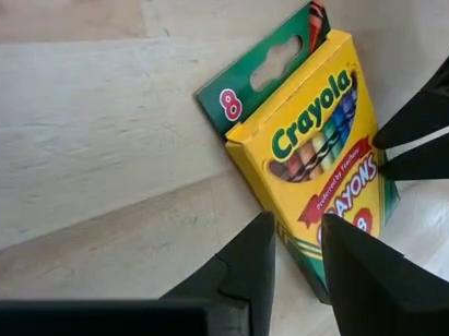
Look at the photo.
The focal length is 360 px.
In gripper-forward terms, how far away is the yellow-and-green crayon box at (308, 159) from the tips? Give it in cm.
3.1

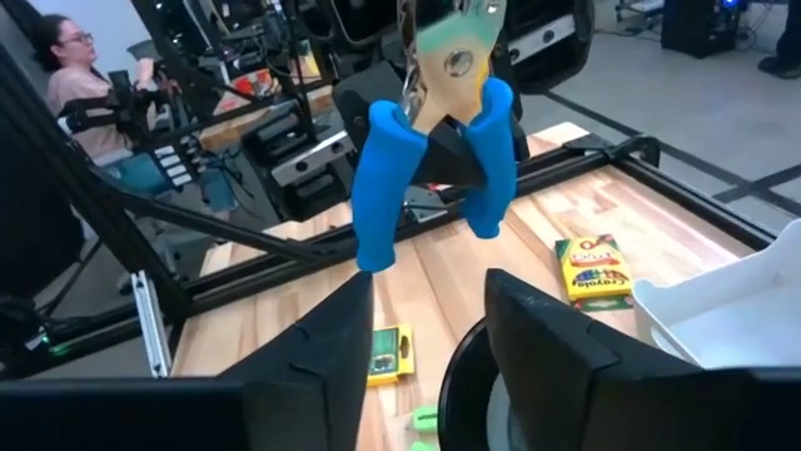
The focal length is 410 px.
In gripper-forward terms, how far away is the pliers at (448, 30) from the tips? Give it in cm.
2.2

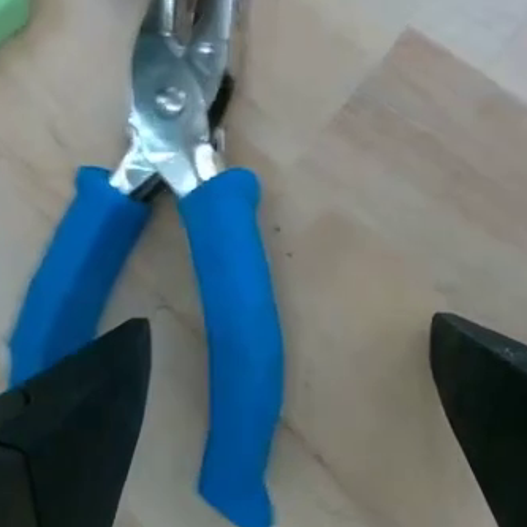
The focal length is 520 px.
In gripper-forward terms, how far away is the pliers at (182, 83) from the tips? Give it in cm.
3.3

